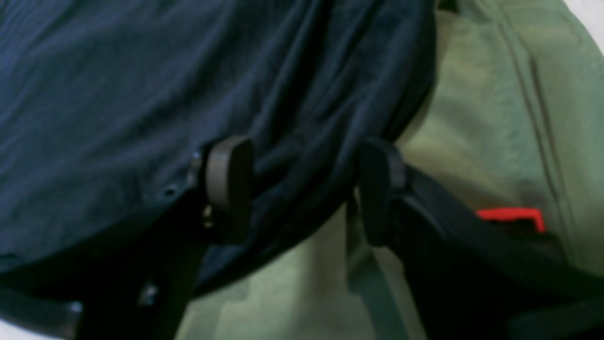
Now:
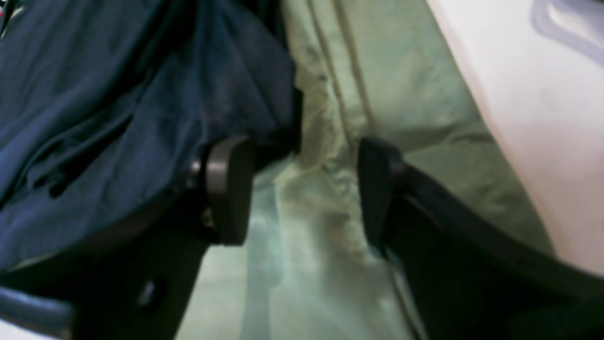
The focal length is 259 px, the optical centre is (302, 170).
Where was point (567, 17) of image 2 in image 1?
out of view
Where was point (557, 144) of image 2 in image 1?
out of view
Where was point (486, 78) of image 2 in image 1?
out of view
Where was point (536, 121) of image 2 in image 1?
out of view
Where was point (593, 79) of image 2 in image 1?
out of view
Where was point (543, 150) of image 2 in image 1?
out of view
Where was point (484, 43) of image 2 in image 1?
out of view
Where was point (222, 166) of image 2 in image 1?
moved
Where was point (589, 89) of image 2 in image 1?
out of view
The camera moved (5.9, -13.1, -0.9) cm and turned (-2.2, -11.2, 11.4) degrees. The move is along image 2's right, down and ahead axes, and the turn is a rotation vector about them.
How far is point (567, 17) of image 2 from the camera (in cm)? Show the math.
Same point in image 1: out of view, so can't triangulate
Depth ≈ 10.6 cm
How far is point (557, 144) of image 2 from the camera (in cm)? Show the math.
Same point in image 1: out of view, so can't triangulate
Depth ≈ 10.0 cm
